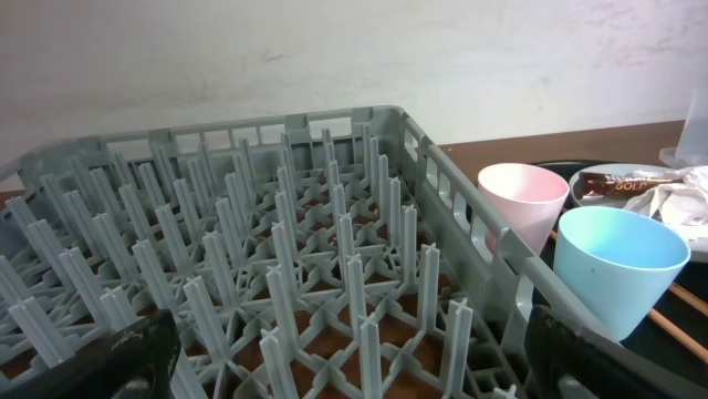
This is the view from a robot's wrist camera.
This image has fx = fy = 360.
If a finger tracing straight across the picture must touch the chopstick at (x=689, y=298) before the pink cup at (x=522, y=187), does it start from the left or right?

right

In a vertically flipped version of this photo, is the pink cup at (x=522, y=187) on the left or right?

right

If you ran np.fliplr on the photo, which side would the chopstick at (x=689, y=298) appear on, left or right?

left

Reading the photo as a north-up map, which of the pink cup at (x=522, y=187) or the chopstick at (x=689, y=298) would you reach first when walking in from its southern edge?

the chopstick

